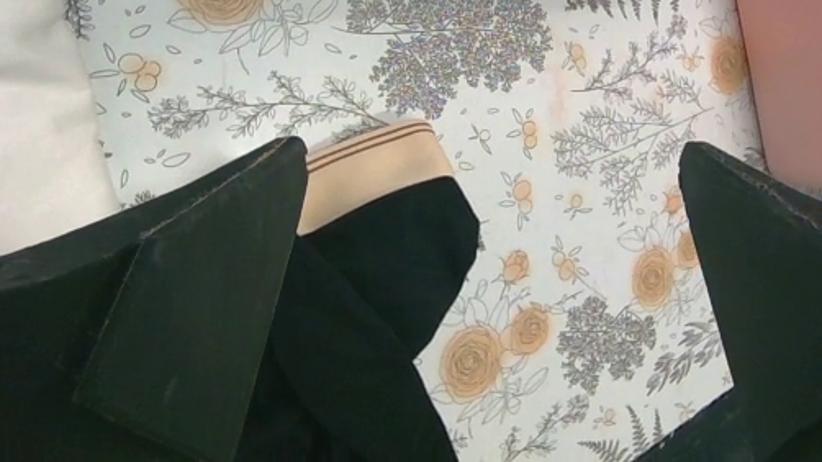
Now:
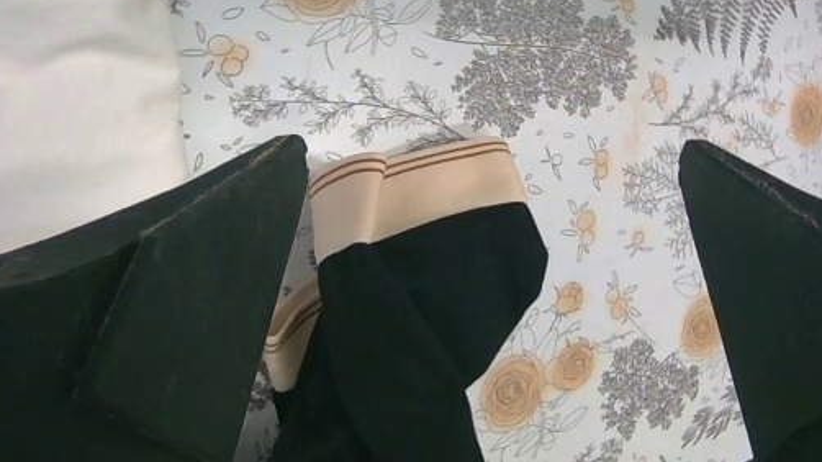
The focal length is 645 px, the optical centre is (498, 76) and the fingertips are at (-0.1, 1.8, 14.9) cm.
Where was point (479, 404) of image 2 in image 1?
[439, 378]
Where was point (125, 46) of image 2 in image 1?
[30, 73]
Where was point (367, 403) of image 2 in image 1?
[315, 383]
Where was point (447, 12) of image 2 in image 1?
[356, 6]
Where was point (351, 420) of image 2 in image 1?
[299, 400]
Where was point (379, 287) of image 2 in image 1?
[312, 273]
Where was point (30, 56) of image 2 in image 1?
out of view
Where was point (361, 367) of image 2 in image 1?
[303, 350]
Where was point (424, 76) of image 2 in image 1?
[341, 70]
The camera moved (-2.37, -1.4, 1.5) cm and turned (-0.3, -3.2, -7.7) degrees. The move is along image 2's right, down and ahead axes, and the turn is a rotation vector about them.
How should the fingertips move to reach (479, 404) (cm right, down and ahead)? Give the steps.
Same point in image 1: (439, 378)
Lens distortion: small
With the camera's turn undone = (439, 378) rotated by (0.3, 3.2, 7.7) degrees = (436, 364)
Parallax in x = 436 - 479 = -43 px
Pixels from centre = 436 - 498 = -62 px
Depth = (focal length * move right - pixels from centre * move ahead) / parallax = (645 * (-2.37) - (-62) * 1.5) / (-43) = (-1528.65 - (-93)) / (-43) = -1435.65 / (-43) = 33.4 cm
Right of the camera: about -1.0 cm
Down from the camera: about 17.1 cm
Offset = (right, down, depth) - fingertips = (-1.0, 17.1, 33.4) - (-0.1, 1.8, 14.9) = (-0.9, 15.3, 18.5) cm
Is that point where the fingertips would close? no
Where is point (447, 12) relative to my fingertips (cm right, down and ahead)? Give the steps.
Same point in image 1: (356, 6)
Lens distortion: small
With the camera's turn undone = (356, 6) rotated by (0.3, 3.2, 7.7) degrees = (404, -13)
Parallax in x = 404 - 447 = -43 px
Pixels from centre = 404 - 498 = -94 px
Depth = (focal length * move right - pixels from centre * move ahead) / parallax = (645 * (-2.37) - (-94) * 1.5) / (-43) = (-1528.65 - (-141)) / (-43) = -1387.65 / (-43) = 32.3 cm
Right of the camera = (x - centre x) * depth / focal length = (447 - 498) * 32.3 / 645 = -2.6 cm
Down from the camera = (y - centre y) * depth / focal length = (12 - 76) * 32.3 / 645 = -3.2 cm
Offset = (right, down, depth) - fingertips = (-2.6, -3.2, 32.3) - (-0.1, 1.8, 14.9) = (-2.5, -5.0, 17.4) cm
Is that point where the fingertips would close? no
